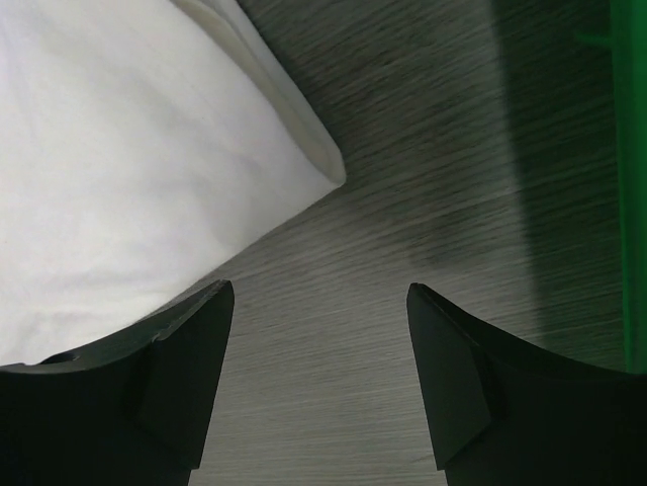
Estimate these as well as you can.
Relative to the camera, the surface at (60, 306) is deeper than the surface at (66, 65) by eighty-two millimetres.
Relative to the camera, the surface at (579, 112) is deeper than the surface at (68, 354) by forty-four millimetres.
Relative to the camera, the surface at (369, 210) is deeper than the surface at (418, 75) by twenty-eight millimetres.
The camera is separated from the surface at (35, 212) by two hundred six millimetres.
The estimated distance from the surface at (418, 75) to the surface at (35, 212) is two hundred two millimetres.
